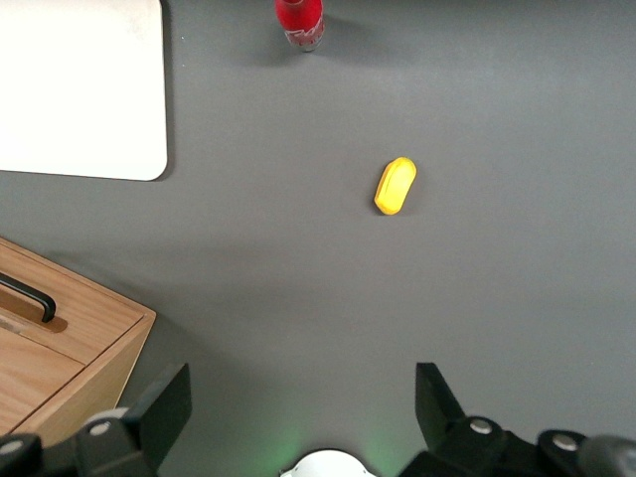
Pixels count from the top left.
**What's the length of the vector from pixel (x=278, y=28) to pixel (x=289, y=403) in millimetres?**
596

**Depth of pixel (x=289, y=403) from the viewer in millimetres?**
670

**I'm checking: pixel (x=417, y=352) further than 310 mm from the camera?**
yes

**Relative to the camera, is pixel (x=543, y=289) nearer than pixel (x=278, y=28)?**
no

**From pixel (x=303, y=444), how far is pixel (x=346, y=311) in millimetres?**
275

